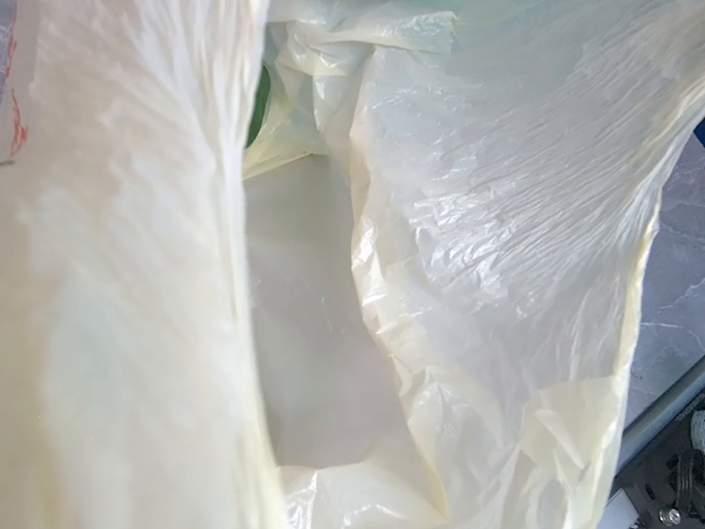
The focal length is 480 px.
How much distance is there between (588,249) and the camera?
0.178 m

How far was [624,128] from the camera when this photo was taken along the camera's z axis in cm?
17.6

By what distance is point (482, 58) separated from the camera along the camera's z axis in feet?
0.635

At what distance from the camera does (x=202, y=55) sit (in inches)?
2.91

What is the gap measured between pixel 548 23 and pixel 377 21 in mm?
61

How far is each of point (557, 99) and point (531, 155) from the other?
0.059 ft

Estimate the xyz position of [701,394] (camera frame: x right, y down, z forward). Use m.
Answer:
(0.283, 0.104, 0.440)

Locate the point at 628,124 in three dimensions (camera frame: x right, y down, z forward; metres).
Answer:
(0.085, -0.040, 0.175)

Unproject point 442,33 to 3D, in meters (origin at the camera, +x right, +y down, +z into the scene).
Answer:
(0.031, -0.079, 0.196)

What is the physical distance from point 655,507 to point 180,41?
0.429m

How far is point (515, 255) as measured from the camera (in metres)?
0.188

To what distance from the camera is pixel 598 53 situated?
17.5 centimetres

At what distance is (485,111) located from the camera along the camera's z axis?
197 millimetres

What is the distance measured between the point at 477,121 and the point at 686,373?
0.368 metres

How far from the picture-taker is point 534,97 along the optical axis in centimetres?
18.8

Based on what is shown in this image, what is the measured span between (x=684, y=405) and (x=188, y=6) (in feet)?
1.581

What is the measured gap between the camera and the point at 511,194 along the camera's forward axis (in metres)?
0.193

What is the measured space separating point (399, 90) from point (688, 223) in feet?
1.467
